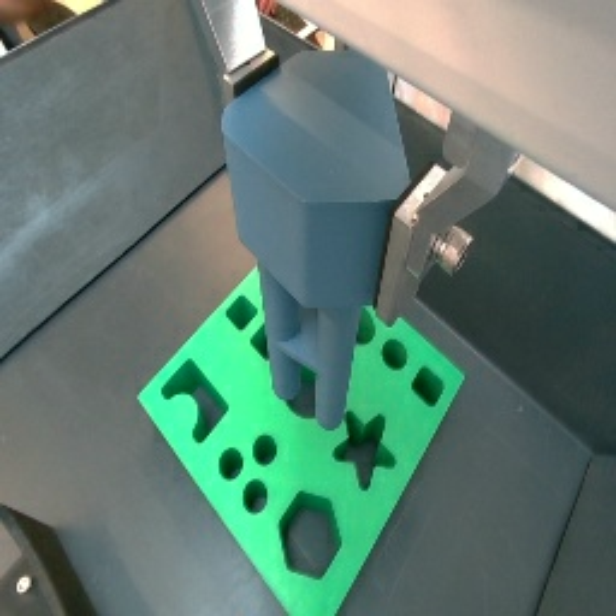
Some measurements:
- How far away does the spot at <61, 83> sit from the point where this was shot? No need to be exact.
- 17 inches or so.
- Tell me how far into the scene the spot at <200, 102> sits, measured from the camera. No need to be exact.
- Depth: 21 inches.
- The spot at <532, 554> is how far from the spot at <61, 83>? No need to be exact.
- They're about 24 inches apart.
- I want the one farther from the camera, the spot at <217, 200> or the spot at <314, 121>.
- It's the spot at <217, 200>.
- How much distance separates the camera from the spot at <532, 554>? No need to be exact.
- I'd estimate 14 inches.
